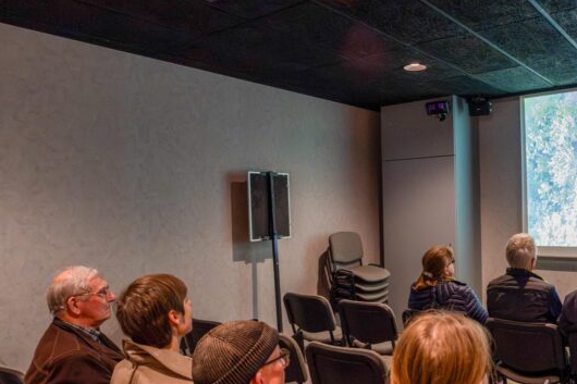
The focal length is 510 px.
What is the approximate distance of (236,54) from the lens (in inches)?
160

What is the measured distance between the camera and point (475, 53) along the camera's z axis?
395cm

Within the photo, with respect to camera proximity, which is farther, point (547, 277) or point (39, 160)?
point (547, 277)

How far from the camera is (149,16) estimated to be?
3.24 meters

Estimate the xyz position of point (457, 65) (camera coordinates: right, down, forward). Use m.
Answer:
(1.51, -1.12, 4.34)

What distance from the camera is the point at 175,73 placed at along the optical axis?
436 cm

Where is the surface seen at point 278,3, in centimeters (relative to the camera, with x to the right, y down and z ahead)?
(-5, -109, 295)

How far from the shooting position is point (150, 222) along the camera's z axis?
4.18m

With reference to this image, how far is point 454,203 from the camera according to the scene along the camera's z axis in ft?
18.3

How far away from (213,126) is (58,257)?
5.44 ft

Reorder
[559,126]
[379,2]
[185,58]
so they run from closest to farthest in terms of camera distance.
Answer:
1. [379,2]
2. [185,58]
3. [559,126]

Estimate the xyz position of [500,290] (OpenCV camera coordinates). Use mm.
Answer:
(1376, 639, 3205)

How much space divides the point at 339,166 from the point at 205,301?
7.48 feet

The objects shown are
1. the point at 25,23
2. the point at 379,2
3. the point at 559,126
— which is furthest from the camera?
the point at 559,126

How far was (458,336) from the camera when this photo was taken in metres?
1.03

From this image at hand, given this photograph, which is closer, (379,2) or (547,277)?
(379,2)

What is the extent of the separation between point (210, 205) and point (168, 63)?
1243 millimetres

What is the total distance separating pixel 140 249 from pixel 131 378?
7.25 feet

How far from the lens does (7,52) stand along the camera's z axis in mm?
3427

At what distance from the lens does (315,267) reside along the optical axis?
5.63m

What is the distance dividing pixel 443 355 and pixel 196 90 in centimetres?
386

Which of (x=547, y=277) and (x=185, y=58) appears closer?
(x=185, y=58)

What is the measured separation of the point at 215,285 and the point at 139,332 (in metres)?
2.51
